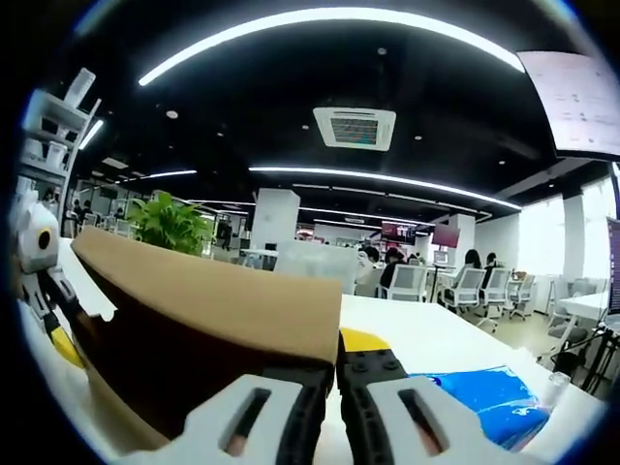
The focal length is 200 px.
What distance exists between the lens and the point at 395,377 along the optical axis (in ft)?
0.187

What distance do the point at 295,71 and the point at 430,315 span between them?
90.77 inches

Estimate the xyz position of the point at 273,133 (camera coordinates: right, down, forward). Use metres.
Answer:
(-0.804, -1.559, 2.742)

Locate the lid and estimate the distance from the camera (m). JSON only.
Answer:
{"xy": [213, 310], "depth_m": 0.077}

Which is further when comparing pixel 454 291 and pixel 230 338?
pixel 454 291

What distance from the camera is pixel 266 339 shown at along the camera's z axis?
2.80 inches

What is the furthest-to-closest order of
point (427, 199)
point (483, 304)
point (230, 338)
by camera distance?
point (427, 199) > point (483, 304) > point (230, 338)

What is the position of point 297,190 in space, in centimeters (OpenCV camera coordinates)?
(-66.3, -105.2, 459.6)

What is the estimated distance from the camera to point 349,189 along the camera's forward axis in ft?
14.039

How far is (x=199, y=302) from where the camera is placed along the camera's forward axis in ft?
0.261

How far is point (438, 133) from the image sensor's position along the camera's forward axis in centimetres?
216.2

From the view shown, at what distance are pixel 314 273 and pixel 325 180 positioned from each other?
336.7 cm

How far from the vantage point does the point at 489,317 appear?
2.447m

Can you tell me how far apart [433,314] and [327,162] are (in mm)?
3265

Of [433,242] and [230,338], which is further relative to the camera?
[433,242]

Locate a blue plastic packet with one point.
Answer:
[475,392]

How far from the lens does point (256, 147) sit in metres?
3.187

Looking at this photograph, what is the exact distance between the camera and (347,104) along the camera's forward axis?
201.8 cm

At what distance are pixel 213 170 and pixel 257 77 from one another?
312.7 centimetres
